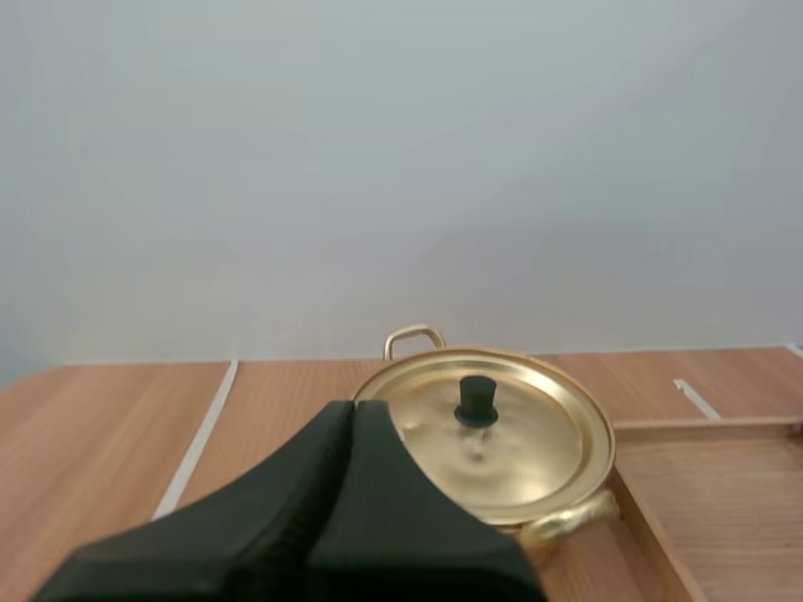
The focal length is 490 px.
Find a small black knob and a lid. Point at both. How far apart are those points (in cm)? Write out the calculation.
Small black knob: pixel (474, 413), depth ≈ 30.3 cm
Lid: pixel (511, 438), depth ≈ 29.3 cm
Gap across the image ≈ 2.5 cm
Depth gap = 30.3 - 29.3 = 1.0 cm
Distance = √(gap across the image² + depth gap²) = √(2.5² + 1.0²) = 2.7 cm
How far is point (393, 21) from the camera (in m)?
0.389
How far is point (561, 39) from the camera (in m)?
0.401
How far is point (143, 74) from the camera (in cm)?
39.6
